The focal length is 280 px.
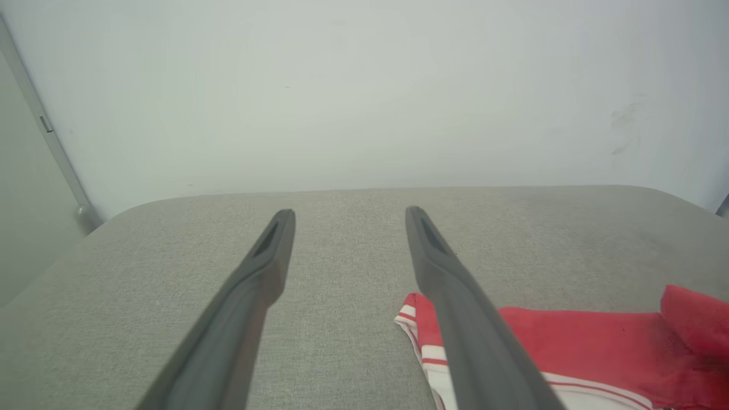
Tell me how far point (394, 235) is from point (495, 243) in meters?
0.13

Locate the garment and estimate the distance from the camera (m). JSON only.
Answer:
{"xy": [598, 342], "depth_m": 0.225}

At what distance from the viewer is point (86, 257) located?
355mm

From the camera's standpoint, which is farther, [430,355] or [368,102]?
[368,102]

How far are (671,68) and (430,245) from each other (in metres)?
0.95

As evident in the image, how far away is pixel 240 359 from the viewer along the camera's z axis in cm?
6.1

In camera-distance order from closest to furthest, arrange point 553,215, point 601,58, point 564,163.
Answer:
point 553,215 < point 601,58 < point 564,163

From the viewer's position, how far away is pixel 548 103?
65.1cm

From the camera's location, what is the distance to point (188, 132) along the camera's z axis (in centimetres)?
63.5

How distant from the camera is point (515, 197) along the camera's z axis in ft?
1.61

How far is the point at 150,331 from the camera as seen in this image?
0.829ft

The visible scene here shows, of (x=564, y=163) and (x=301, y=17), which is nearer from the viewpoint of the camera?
(x=301, y=17)

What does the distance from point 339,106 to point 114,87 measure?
1.591 feet

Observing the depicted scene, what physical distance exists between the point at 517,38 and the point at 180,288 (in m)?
0.74

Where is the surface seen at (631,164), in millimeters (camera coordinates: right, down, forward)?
(744, -82, 743)

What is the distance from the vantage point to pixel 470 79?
2.013 ft

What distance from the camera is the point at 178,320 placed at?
0.26 m

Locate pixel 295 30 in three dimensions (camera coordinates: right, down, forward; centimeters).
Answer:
(-13.1, -32.5, 54.8)
